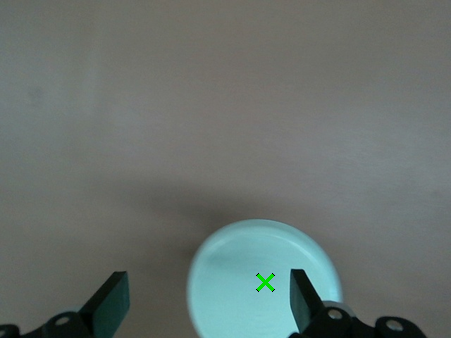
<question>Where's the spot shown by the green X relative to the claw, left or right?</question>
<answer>Right.</answer>
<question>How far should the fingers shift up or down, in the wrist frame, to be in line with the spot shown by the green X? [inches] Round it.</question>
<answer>Down by 3 inches.</answer>
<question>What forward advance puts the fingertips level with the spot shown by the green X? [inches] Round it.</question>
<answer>~5 inches.</answer>
